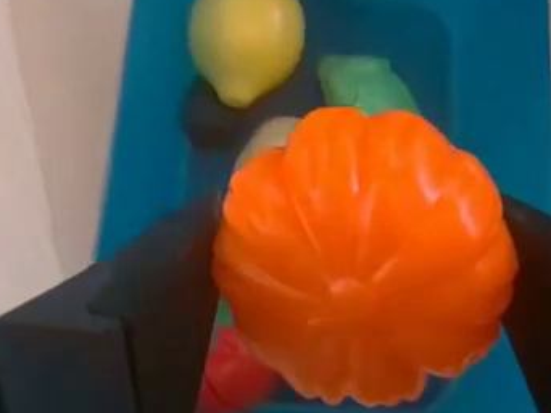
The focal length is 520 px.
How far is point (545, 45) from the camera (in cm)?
15.9
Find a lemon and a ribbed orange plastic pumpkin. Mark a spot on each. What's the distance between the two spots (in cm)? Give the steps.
Lemon: at (247, 28), depth ≈ 18.2 cm
Ribbed orange plastic pumpkin: at (364, 265), depth ≈ 7.5 cm
Offset in the image plane ≈ 6.2 cm
Depth offset = 18.2 − 7.5 = 10.7 cm
Total distance = √(offset in the image plane² + depth offset²) = √(6.2² + 10.7²) = 12.4 cm
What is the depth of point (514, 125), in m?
0.174
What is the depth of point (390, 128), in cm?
8.8
